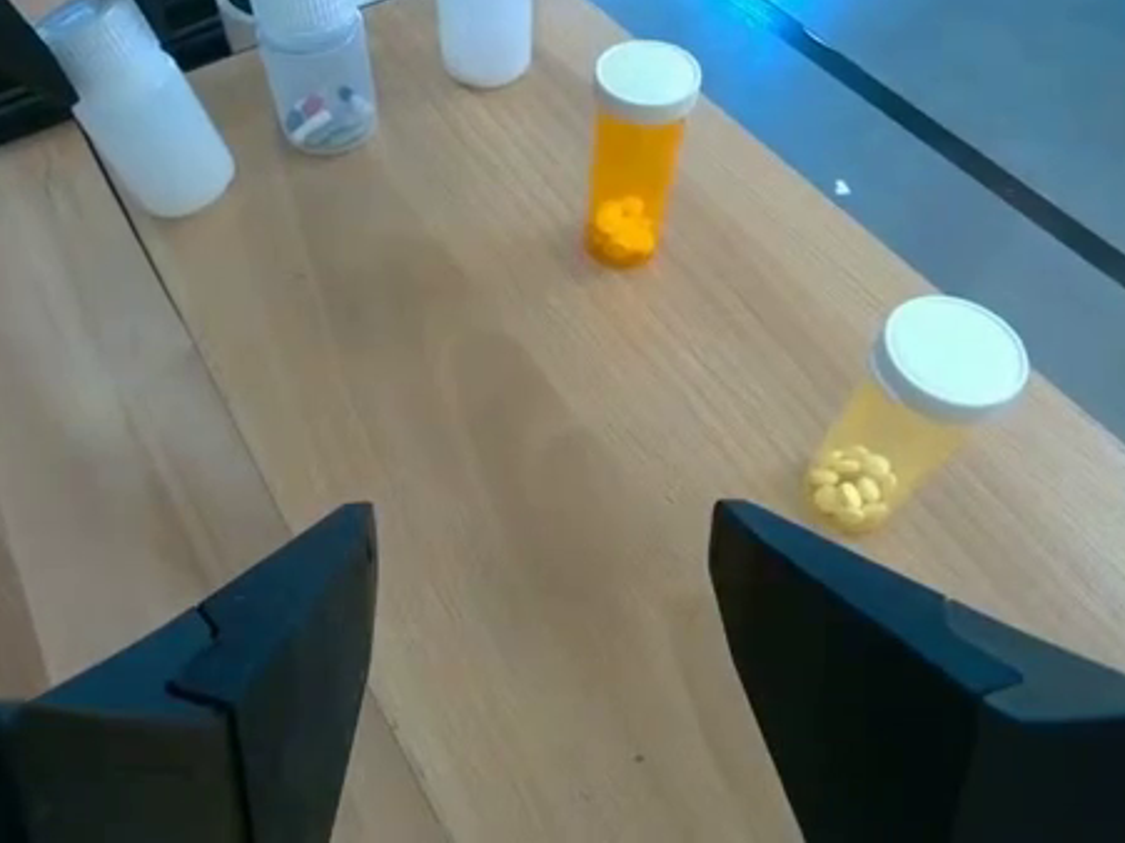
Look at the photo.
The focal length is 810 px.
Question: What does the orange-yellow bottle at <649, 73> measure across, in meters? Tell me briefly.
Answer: For the orange-yellow bottle at <649, 73>, the width is 0.022 meters.

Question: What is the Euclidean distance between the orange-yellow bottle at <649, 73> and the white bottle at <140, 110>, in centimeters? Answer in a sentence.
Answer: The segment joining the orange-yellow bottle at <649, 73> and the white bottle at <140, 110> has a length of 14.8 centimeters.

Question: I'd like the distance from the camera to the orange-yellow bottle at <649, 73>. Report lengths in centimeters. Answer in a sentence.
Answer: Looking through the camera, the orange-yellow bottle at <649, 73> is about 20.2 centimeters away.

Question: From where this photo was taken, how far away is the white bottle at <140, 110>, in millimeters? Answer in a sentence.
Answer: The white bottle at <140, 110> is at a depth of 238 millimeters.

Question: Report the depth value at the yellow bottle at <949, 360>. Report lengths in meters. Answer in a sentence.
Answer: The yellow bottle at <949, 360> appears at a camera distance of 0.151 meters.

